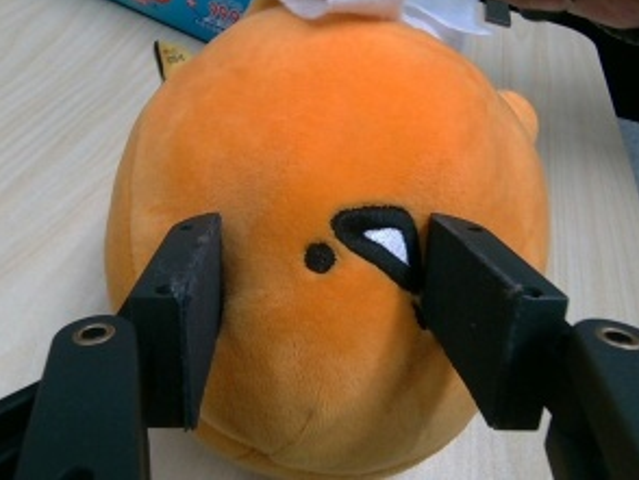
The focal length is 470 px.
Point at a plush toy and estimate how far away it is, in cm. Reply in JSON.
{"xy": [329, 129], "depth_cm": 9.6}
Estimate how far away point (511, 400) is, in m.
0.072
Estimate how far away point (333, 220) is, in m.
0.093
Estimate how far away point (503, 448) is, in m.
0.156
